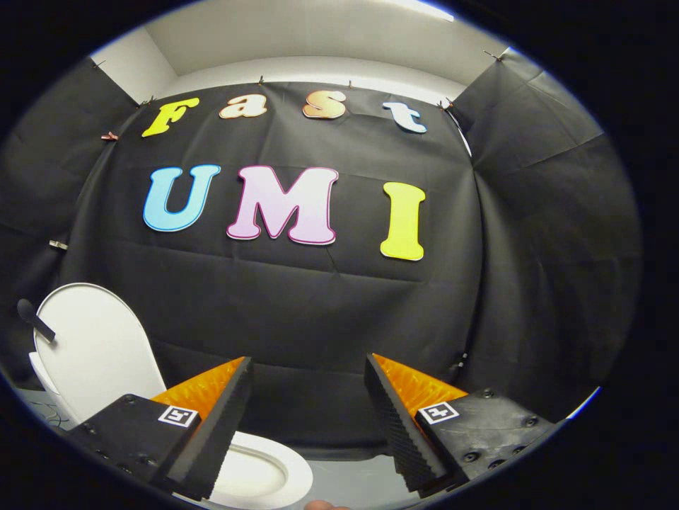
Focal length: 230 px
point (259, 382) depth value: 587 mm
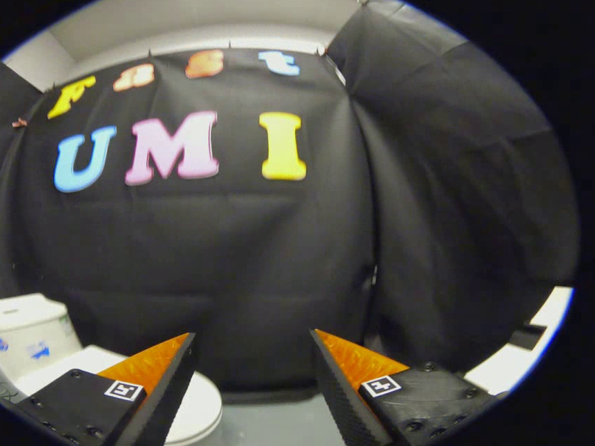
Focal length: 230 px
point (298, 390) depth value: 655 mm
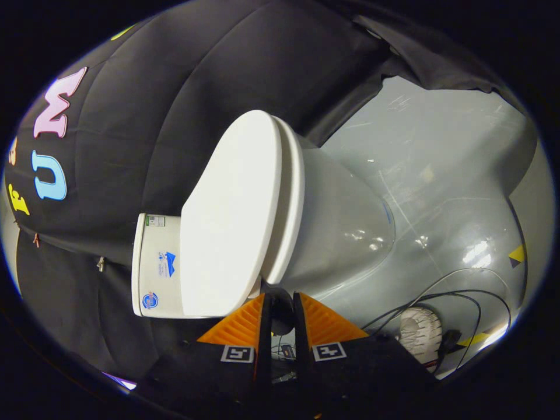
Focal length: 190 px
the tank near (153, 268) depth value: 388 mm
